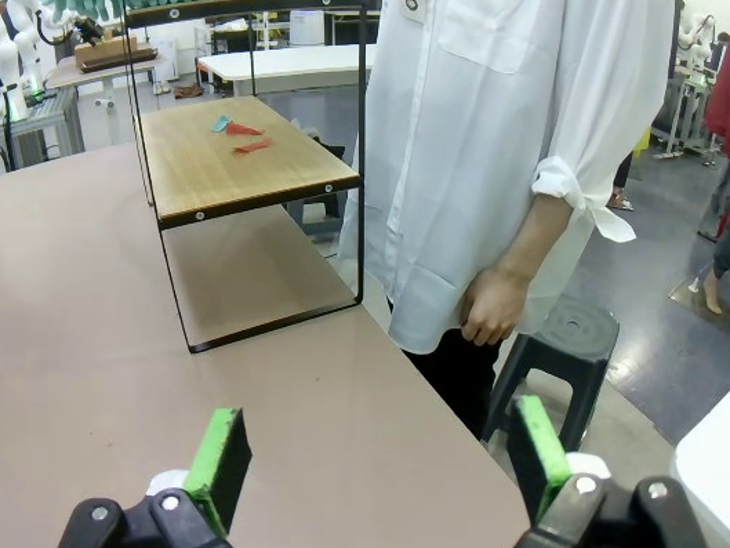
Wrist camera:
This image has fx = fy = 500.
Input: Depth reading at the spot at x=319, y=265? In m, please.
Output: Approximately 0.66 meters.
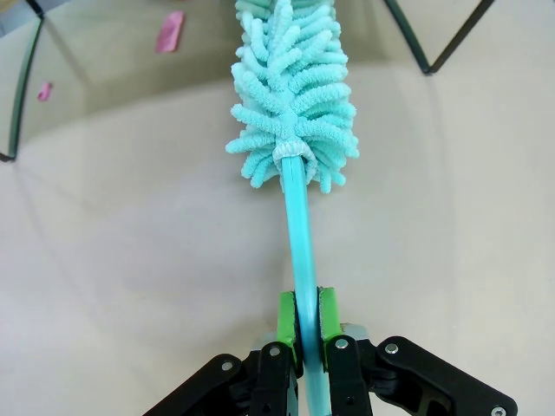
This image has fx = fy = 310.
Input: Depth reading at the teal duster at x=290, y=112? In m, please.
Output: Approximately 0.14 meters.
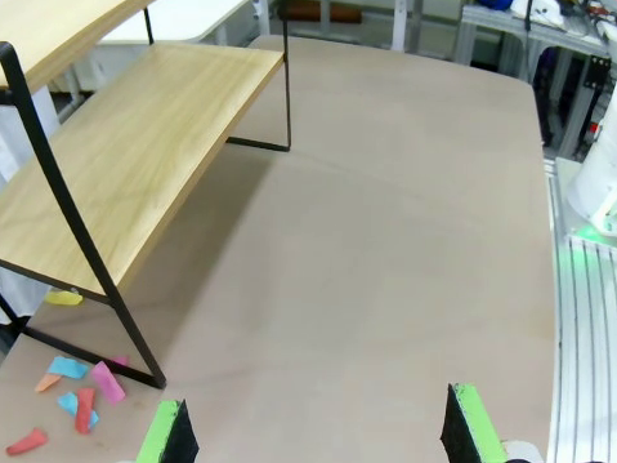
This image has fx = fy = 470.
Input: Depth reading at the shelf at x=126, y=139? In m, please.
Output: Approximately 0.45 meters.
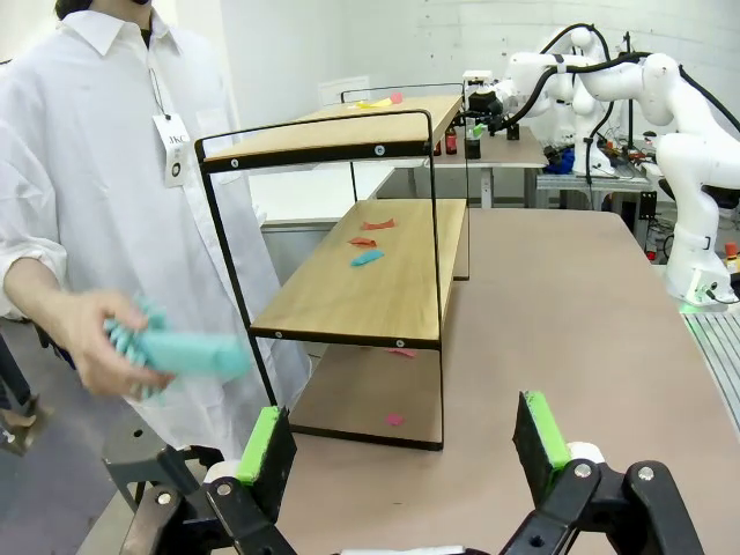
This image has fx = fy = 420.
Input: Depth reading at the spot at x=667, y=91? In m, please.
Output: Approximately 0.74 meters.
